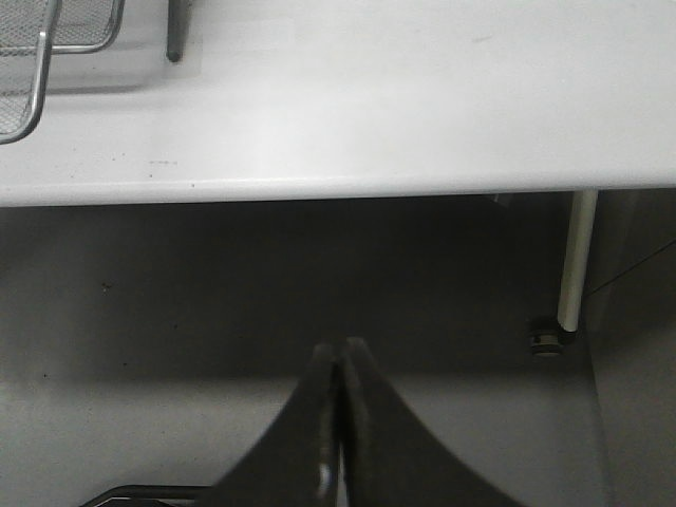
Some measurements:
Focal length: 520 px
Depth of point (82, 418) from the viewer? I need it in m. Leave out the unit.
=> 1.031
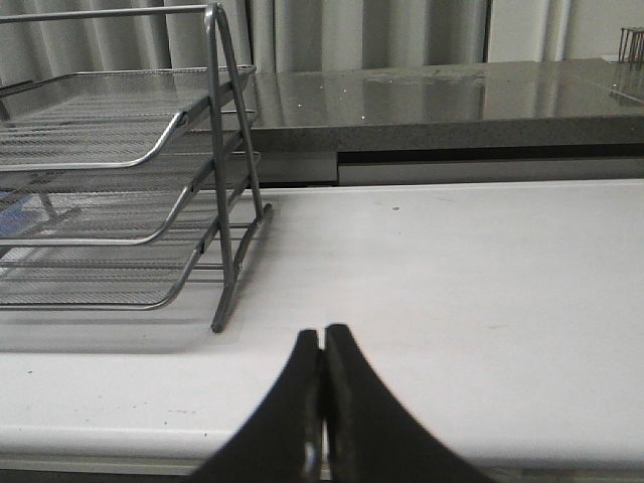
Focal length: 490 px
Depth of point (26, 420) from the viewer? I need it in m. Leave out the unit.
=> 0.359
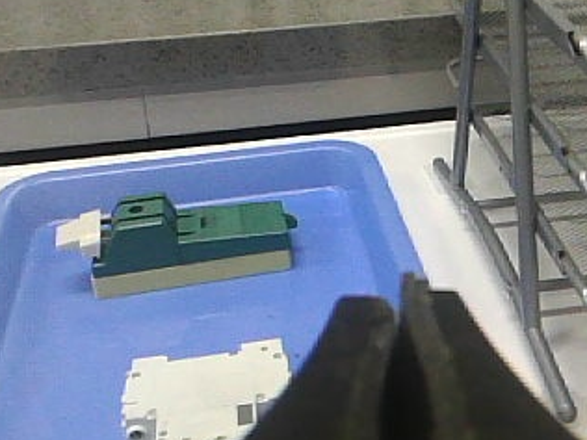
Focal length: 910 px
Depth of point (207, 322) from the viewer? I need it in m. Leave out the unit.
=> 0.546
